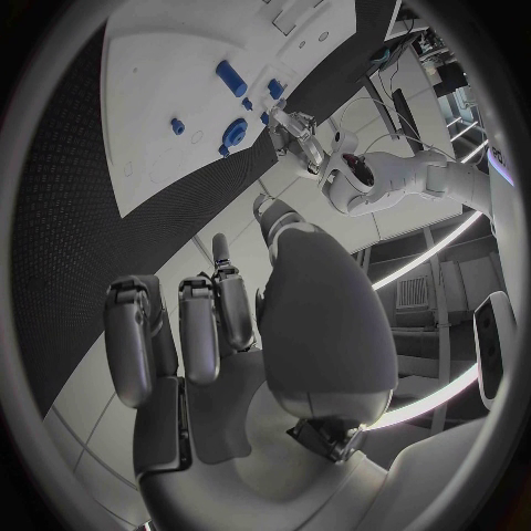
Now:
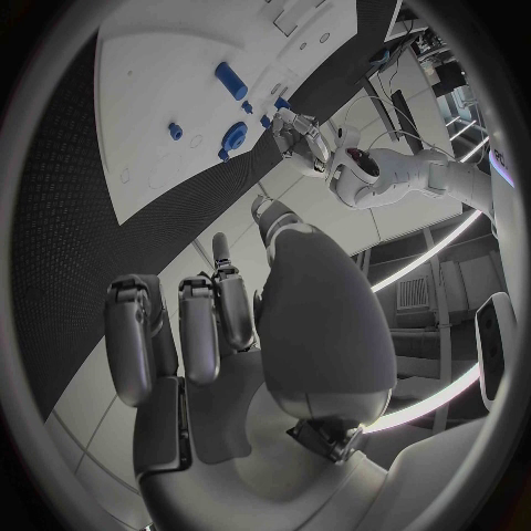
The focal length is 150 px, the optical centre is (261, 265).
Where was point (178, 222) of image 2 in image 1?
[179, 218]
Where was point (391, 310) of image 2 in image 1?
[390, 309]
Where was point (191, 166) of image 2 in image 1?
[192, 161]
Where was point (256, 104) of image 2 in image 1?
[256, 101]
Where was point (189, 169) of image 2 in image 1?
[190, 164]
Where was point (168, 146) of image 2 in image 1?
[170, 141]
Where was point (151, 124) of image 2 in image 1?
[154, 119]
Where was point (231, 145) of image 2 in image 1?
[232, 141]
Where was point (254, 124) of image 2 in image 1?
[254, 121]
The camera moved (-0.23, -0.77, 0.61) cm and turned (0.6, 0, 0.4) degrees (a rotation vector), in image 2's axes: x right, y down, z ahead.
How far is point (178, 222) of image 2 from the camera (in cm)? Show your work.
Match in image 1: (179, 218)
Lens distortion: too large to triangulate
Depth ≈ 44.0 cm
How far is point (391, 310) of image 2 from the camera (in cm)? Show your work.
Match in image 1: (390, 309)
Lens distortion: too large to triangulate
Depth ≈ 224.4 cm
